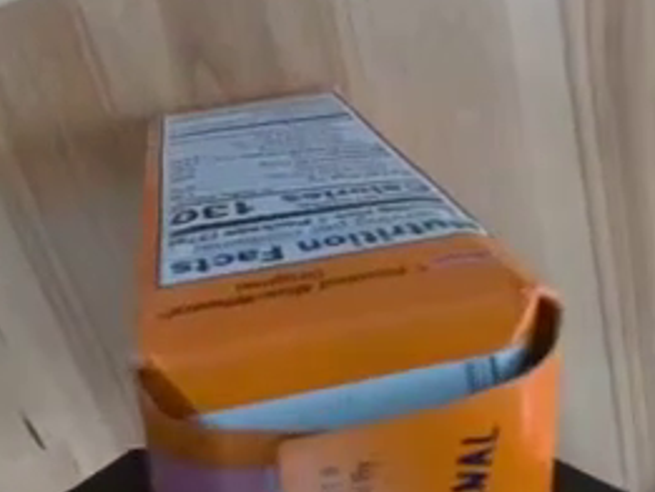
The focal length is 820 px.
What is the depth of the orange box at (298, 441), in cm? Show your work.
Actual span ≈ 3.8 cm
Edges: (149, 441), (553, 441)
Apparent span = 553 − 149 = 404 px
Distance from the camera = focal length × actual span ÷ apparent span = 820 × 3.8 ÷ 404 = 7.7 cm
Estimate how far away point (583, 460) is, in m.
0.24
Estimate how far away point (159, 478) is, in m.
0.08
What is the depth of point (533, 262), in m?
0.21
